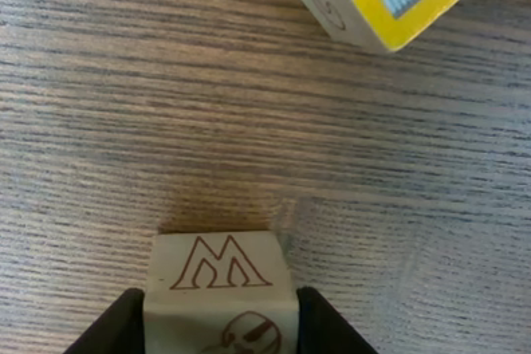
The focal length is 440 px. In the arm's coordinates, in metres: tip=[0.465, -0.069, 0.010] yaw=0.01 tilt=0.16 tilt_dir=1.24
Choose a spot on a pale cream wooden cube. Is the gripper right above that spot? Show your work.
Pale cream wooden cube: pixel (220, 309)
Spot straight below the gripper: (220, 310)
Error right in the picture ~ 0.000 m
Error up in the picture ~ 0.009 m
Picture right, in the arm's axes = (cos(yaw), sin(yaw)) = (cos(0.01), sin(0.01)) = (1.000, 0.010)
Picture up, in the arm's axes = (-sin(yaw), cos(yaw)) = (-0.010, 1.000)
Move = error right * picture right + error up * picture up = 0.000 * (1.000, 0.010) + 0.009 * (-0.010, 1.000) = (0.000, 0.009) m
Target = tip + move = (0.465, -0.069) + (0.000, 0.009) = (0.465, -0.060) m
Length of the move = sqrt(0.000**2 + 0.009**2) = 0.009 m
Lined up (within 0.02 m)? 0.009 < 0.02, so yes
